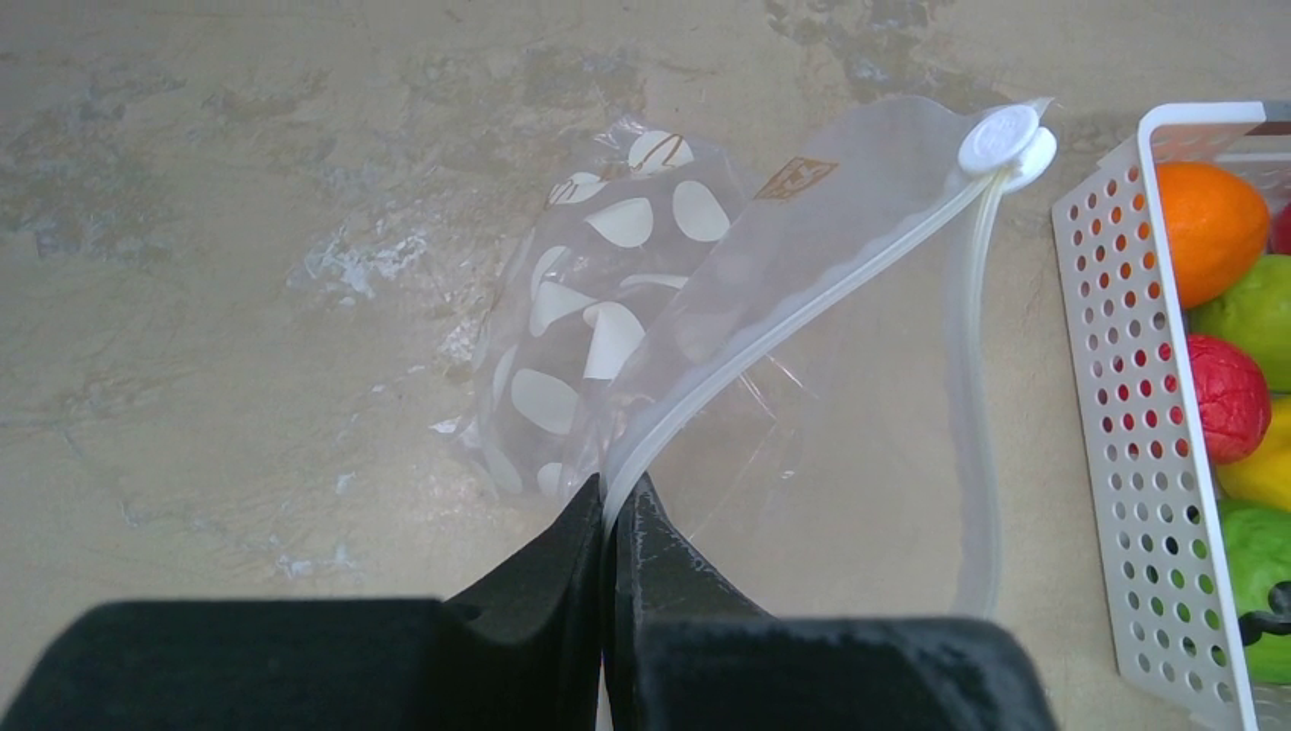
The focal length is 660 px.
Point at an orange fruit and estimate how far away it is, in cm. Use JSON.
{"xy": [1212, 204], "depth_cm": 31.0}
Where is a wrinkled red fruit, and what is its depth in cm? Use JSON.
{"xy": [1230, 381], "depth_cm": 30.6}
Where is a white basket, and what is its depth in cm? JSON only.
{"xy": [1171, 612], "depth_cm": 30.3}
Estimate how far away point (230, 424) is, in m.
0.35
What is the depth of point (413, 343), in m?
0.36
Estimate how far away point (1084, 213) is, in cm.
35.3
